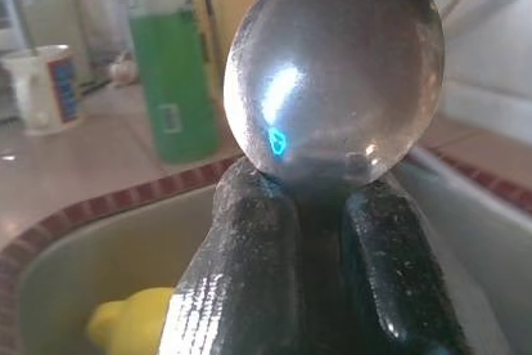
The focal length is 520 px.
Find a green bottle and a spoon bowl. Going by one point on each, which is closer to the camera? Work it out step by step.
Green bottle: pixel (171, 59), depth ≈ 43.3 cm
Spoon bowl: pixel (333, 62), depth ≈ 7.9 cm
Compare the depths: 7.9 < 43.3
Closer to the camera: spoon bowl
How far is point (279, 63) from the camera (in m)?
0.08
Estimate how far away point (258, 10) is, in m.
0.09
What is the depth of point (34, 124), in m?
0.58
